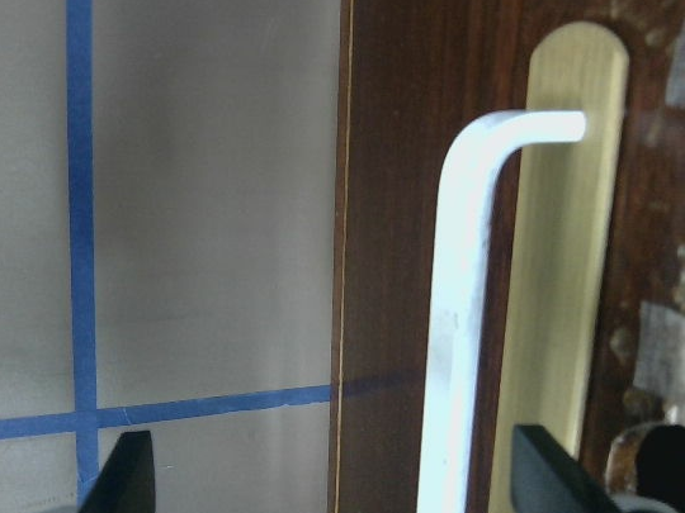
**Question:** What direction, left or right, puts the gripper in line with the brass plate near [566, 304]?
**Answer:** right

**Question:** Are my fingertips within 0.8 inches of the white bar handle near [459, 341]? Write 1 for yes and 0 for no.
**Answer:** 0

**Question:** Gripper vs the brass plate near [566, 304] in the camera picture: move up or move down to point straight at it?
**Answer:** up

